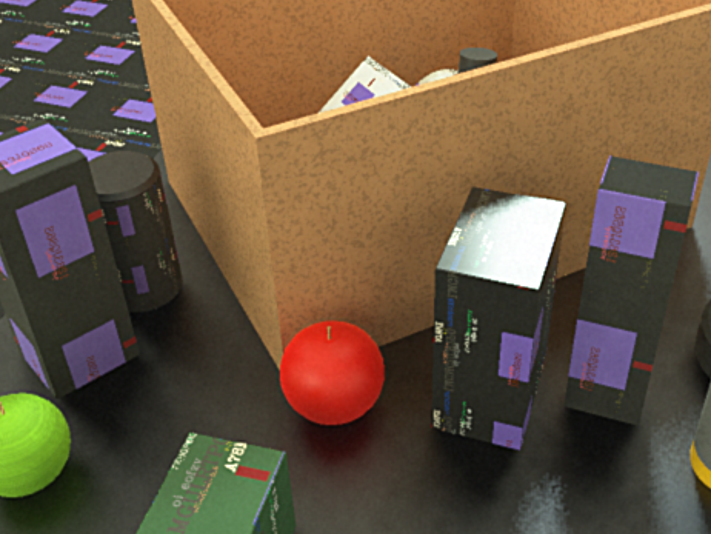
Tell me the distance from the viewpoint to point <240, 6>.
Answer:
Point <240, 6> lies at roughly 84.0 centimeters from the camera.
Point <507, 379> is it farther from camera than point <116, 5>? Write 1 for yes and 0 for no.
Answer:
0
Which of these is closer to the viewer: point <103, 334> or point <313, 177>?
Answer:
In the depth comparison of point <103, 334> and point <313, 177>, the closer one is point <313, 177>.
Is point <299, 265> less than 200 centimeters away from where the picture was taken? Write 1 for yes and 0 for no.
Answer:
1
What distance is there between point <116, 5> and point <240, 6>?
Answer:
Measured point to point, point <116, 5> and point <240, 6> are 198.7 centimeters apart.
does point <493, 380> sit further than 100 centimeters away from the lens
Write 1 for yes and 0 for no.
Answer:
0
